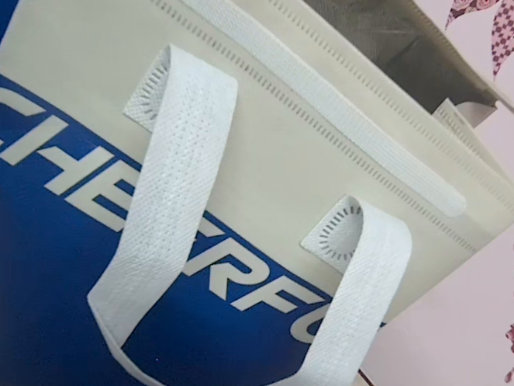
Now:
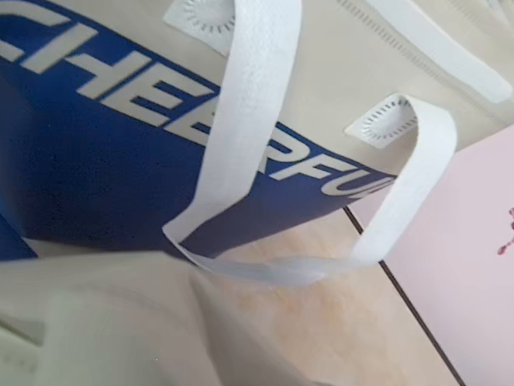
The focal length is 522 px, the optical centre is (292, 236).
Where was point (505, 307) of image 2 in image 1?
out of view
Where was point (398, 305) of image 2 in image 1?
out of view
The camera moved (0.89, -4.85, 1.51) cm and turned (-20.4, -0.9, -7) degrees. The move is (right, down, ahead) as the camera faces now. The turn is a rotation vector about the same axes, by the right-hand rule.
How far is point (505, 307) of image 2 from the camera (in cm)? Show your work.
In image 1: out of view, so can't triangulate
Estimated depth ≈ 59.2 cm
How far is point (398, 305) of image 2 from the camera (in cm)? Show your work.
In image 1: out of view, so can't triangulate
Estimated depth ≈ 57.5 cm
